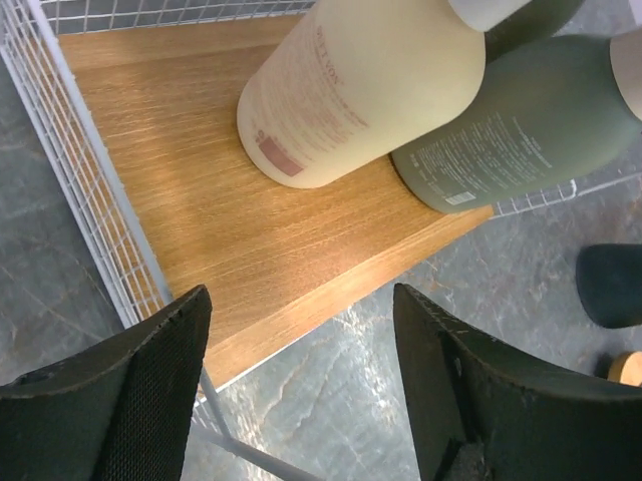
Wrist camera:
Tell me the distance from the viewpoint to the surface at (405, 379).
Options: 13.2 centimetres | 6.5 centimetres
13.2 centimetres
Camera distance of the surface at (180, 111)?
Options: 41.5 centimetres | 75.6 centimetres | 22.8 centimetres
22.8 centimetres
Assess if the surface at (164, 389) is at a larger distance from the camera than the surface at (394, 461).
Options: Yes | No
No
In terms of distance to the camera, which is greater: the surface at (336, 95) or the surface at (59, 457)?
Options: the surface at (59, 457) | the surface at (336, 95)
the surface at (336, 95)
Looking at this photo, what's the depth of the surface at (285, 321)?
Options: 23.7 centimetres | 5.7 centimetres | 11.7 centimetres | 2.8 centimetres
23.7 centimetres
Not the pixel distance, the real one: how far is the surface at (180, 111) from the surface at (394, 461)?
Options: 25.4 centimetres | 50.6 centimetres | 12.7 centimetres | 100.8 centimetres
25.4 centimetres
